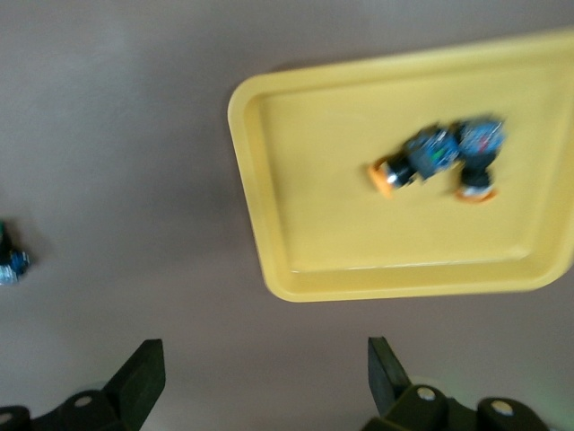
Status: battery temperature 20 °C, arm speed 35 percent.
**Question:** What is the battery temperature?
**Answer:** 20 °C

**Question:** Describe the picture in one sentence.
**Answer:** A robot's wrist camera looks down at a grey surface with a yellow tray holding small blue, black and orange items, another small dark and blue item at the left edge, and two black gripper fingers at the bottom.

**Question:** Estimate, in the real 3D scene, the distance from the point at <74, 110> to the yellow tray @ <296, 161>. In centimeters, please.
**Answer:** 23.5 cm

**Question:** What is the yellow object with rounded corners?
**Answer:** A shallow tray

**Question:** How much distance separates the camera from the yellow tray @ <296, 161>? In centimeters, please.
**Answer:** 36.5 cm

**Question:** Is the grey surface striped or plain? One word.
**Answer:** Plain

